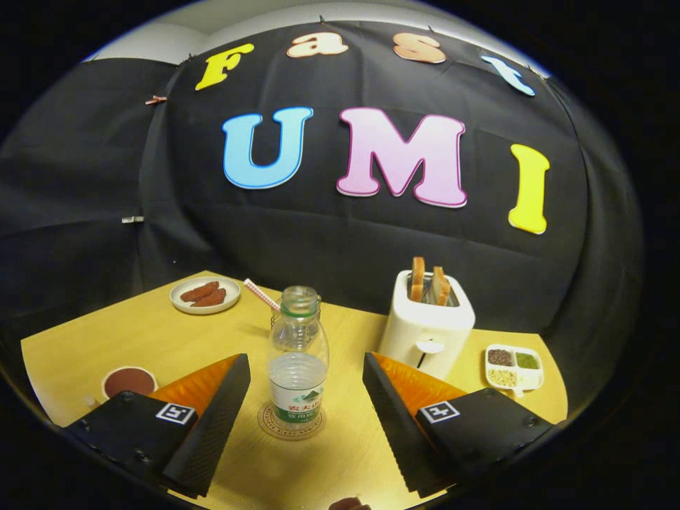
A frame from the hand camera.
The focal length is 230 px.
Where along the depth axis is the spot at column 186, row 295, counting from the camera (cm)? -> Roughly 53 cm.
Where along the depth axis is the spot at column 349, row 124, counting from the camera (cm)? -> Roughly 56 cm.
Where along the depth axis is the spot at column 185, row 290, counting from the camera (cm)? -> Roughly 57 cm.
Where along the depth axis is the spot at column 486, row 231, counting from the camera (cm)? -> Roughly 53 cm.
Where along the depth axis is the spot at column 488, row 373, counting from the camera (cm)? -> Roughly 30 cm.
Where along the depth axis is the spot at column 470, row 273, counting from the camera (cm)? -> Roughly 57 cm.
